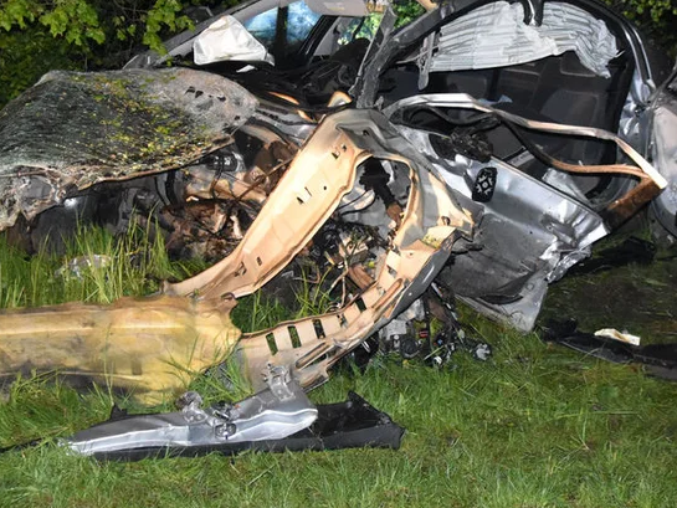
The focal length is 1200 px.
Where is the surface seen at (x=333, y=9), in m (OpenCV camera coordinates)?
(-0.03, -1.31, 6.36)

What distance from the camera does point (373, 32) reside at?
6583 millimetres

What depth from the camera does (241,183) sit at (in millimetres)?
5840

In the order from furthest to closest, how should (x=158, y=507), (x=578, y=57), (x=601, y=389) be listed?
(x=578, y=57)
(x=601, y=389)
(x=158, y=507)

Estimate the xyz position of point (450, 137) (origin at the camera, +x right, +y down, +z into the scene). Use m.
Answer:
(0.55, -0.57, 5.86)

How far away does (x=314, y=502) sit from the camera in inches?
171

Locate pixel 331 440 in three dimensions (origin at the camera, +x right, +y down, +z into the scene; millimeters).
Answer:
(-27, 735, 4791)

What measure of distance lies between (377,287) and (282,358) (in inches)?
20.0

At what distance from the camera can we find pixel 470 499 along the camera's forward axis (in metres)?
4.48

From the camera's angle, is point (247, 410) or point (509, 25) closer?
point (247, 410)

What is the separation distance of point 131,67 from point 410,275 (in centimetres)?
252

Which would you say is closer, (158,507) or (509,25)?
(158,507)

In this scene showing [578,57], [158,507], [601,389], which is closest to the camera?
[158,507]

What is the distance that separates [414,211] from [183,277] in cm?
154

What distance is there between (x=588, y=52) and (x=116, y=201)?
272 cm

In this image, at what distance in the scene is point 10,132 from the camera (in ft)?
18.0

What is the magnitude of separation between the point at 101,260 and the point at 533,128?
2.23 metres

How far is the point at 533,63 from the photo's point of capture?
22.8ft

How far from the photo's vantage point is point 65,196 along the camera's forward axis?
17.7ft

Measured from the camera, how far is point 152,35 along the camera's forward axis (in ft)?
22.2

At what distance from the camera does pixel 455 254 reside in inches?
219

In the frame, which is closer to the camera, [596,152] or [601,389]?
[601,389]

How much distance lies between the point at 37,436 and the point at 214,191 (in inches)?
64.3
